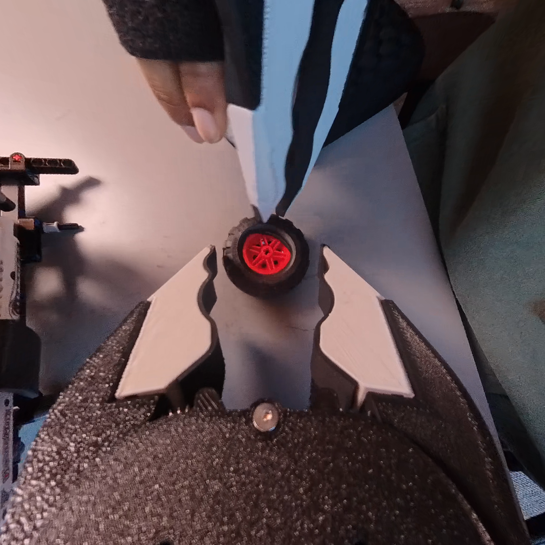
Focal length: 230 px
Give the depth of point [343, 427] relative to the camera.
I'd say 5.0 cm.
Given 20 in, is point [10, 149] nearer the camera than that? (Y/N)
Y
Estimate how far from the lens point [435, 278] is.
About 16.8 cm from the camera.
